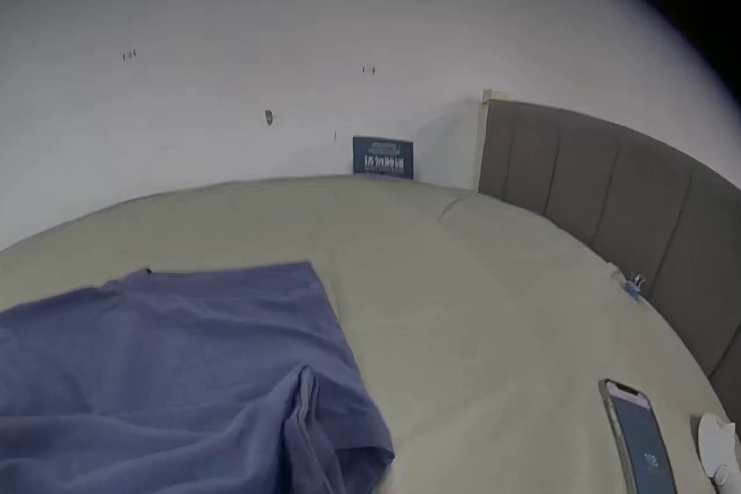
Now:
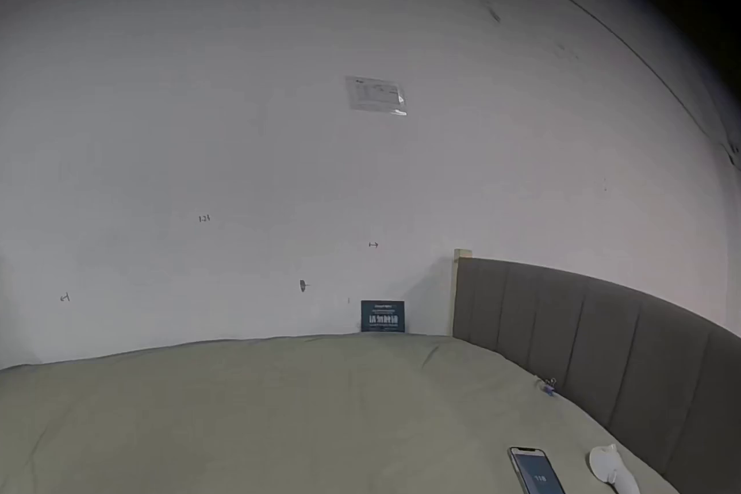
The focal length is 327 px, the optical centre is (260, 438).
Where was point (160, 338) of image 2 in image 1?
[88, 205]
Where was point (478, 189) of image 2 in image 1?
out of view
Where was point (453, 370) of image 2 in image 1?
[490, 228]
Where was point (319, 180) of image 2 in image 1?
out of view
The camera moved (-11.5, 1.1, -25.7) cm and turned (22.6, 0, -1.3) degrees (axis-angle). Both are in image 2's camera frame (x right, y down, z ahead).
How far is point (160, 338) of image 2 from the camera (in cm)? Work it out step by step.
Match in image 1: (88, 205)
Lens distortion: too large to triangulate
Depth by eye ≈ 121.6 cm
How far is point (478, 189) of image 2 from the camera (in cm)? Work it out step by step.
Match in image 1: out of view, so can't triangulate
Depth by eye ≈ 82.9 cm
